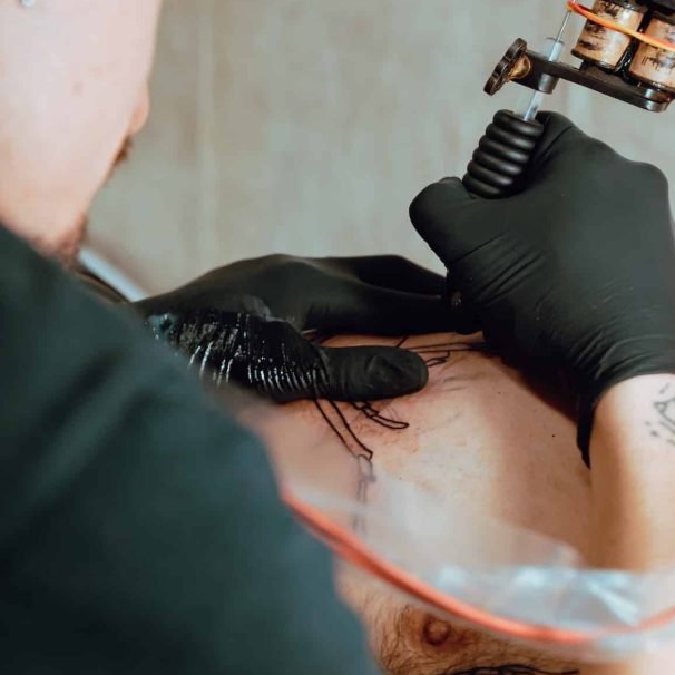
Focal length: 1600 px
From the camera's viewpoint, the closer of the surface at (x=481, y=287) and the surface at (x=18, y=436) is the surface at (x=18, y=436).
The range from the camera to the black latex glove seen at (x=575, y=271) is six hundred forty-five millimetres.
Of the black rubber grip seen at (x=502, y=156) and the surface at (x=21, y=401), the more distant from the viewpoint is the black rubber grip seen at (x=502, y=156).
